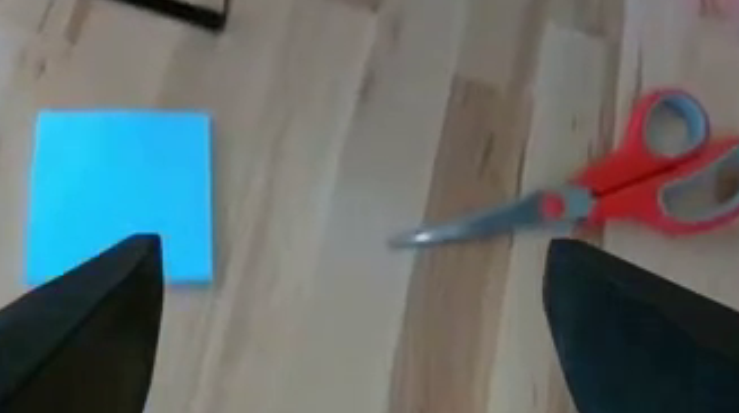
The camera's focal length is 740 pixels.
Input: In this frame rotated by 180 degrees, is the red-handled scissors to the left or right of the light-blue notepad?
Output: Left
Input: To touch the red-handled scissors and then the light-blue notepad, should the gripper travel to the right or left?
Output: Left
